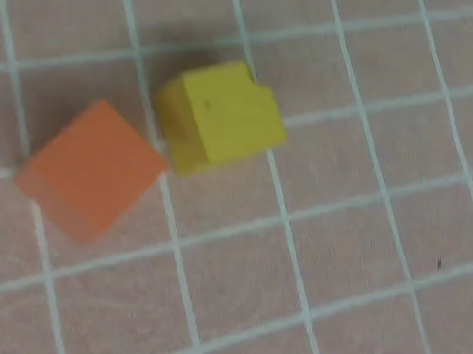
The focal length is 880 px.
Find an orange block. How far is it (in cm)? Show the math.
Location: (95, 170)
Opposite edges: (46, 216), (135, 130)
Size in the image = sqrt((135 - 46)^2 + (216 - 130)^2) = 124 px
Actual size ≈ 4.6 cm
Distance from the camera = focal length * actual size / size in the image = 880 * 4.6 / 124 = 32.6 cm
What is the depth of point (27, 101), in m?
0.338
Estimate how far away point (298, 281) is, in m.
0.361
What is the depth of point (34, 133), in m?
0.335
